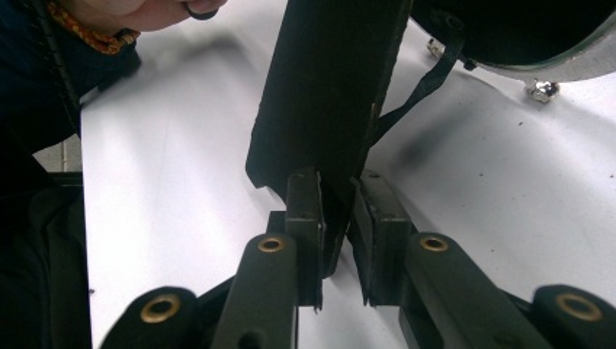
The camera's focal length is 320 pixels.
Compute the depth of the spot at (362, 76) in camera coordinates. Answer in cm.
~8.5 centimetres

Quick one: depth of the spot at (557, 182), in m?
~0.121 metres

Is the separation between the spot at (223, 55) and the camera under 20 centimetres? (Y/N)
N

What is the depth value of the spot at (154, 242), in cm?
~16.3 centimetres

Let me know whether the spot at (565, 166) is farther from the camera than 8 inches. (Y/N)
N

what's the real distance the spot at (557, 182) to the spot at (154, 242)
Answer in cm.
~18.3 centimetres

